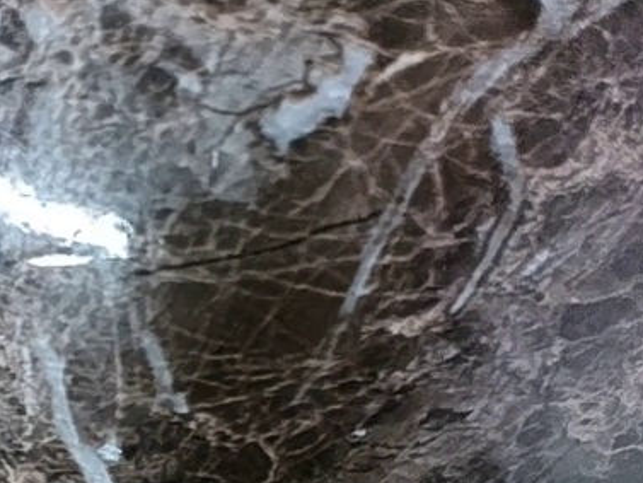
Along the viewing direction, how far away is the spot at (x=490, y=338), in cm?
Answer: 7.8
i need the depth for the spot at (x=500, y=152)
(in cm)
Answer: 6.9
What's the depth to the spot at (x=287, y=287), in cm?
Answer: 7.4
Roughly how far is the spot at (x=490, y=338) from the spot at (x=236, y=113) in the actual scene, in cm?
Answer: 4.5
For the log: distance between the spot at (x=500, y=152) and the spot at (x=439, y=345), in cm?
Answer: 2.7
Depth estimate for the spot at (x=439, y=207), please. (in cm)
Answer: 7.1
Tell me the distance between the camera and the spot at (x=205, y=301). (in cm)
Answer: 7.4
